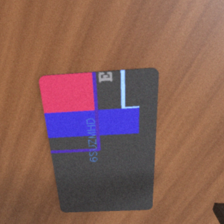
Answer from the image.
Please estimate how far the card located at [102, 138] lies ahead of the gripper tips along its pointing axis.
2.4 centimetres

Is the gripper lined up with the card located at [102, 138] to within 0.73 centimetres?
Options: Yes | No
No

